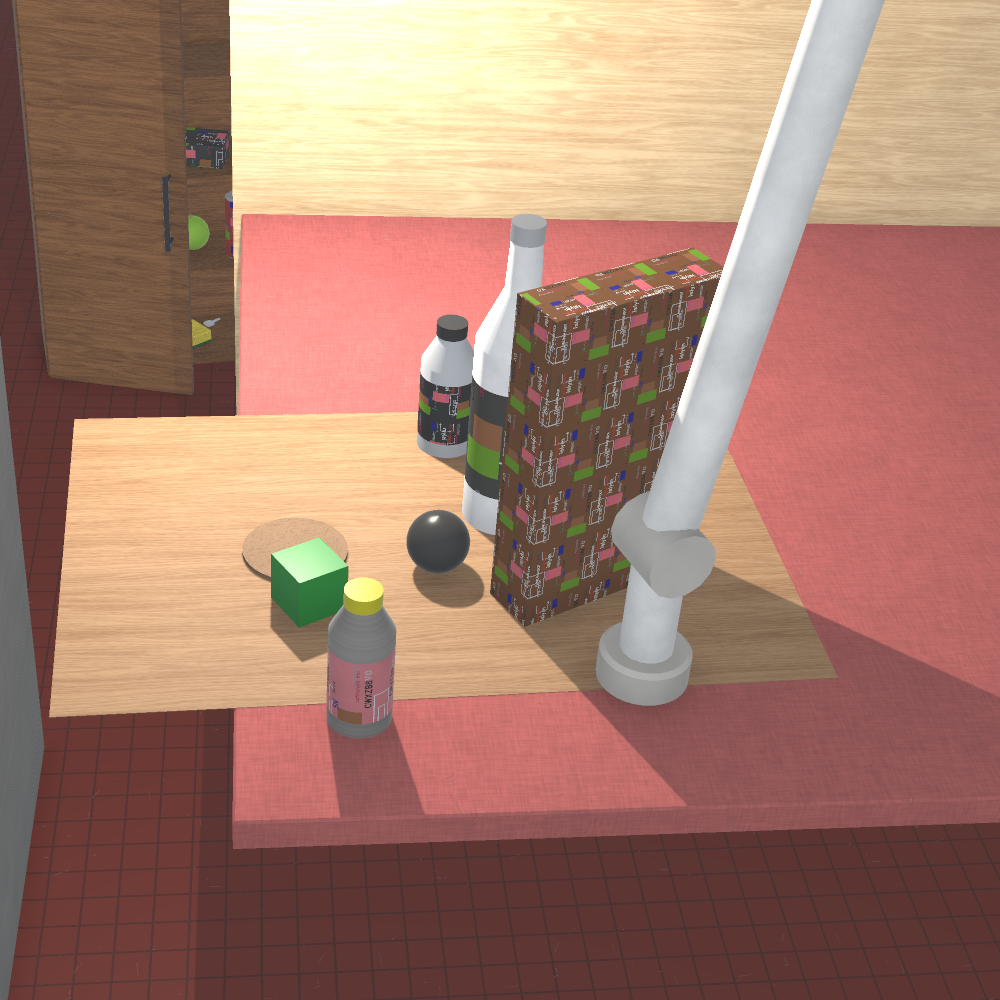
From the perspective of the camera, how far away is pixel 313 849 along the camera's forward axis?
2.430 meters

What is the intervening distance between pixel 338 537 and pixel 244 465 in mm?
150

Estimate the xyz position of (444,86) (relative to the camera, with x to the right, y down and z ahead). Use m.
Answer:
(-0.066, -0.492, 2.009)

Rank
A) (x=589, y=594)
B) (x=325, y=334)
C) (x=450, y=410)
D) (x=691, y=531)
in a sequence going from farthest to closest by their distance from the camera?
(x=325, y=334)
(x=450, y=410)
(x=589, y=594)
(x=691, y=531)

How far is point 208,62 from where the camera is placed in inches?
126.91

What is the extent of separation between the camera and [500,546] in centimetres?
145.1

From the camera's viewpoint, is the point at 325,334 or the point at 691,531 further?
the point at 325,334

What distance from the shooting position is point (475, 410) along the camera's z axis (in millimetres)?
1507

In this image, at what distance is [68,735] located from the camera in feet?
8.475

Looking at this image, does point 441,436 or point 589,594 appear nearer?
point 589,594

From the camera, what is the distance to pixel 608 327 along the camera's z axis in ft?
4.330

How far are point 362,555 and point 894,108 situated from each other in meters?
0.996

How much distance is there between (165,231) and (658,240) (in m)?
1.356

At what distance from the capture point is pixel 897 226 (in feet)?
7.173

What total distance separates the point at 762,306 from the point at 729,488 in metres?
0.469

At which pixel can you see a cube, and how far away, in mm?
(308, 581), 1410 mm

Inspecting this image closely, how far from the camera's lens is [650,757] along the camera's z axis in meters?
1.335

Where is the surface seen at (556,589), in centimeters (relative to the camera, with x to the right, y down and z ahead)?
(4.9, 7.7, 145.3)
